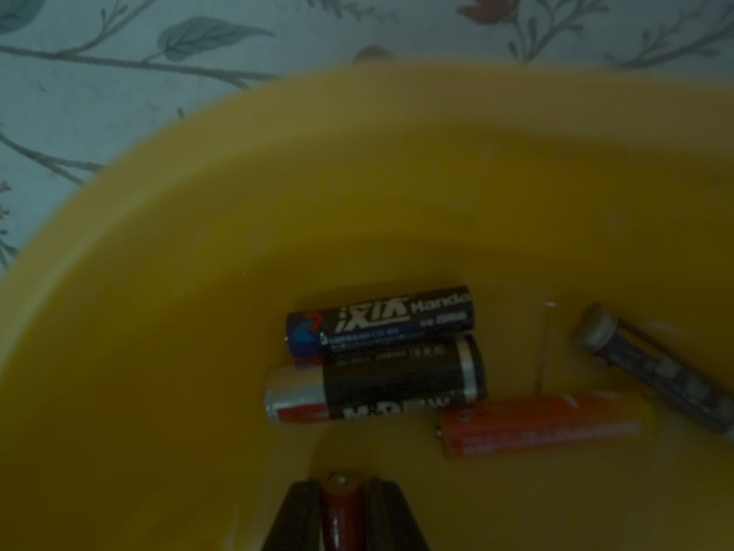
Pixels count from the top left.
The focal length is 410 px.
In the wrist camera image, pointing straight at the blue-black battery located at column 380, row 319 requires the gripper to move up.
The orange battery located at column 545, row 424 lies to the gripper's right.
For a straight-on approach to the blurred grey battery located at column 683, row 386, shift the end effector 7 cm right and 3 cm up.
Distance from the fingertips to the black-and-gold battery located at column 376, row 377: 3 cm.
